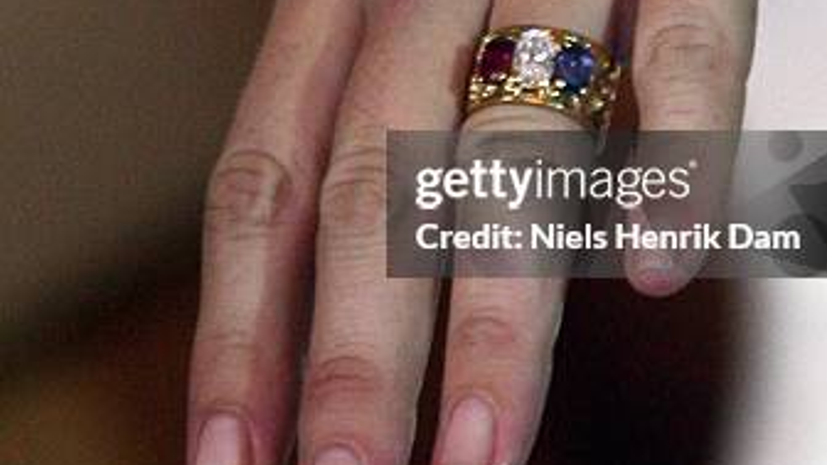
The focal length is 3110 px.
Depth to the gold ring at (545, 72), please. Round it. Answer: The gold ring at (545, 72) sits about 43 centimeters away.
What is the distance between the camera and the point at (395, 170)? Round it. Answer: Roughly 43 centimeters from the viewpoint.
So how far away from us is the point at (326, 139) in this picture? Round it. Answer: 46 centimeters, roughly.
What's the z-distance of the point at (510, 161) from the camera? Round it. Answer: Approximately 42 centimeters.
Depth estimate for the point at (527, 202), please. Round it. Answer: About 42 centimeters from the camera.
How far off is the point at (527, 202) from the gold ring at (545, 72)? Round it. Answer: My estimate is 2 centimeters.
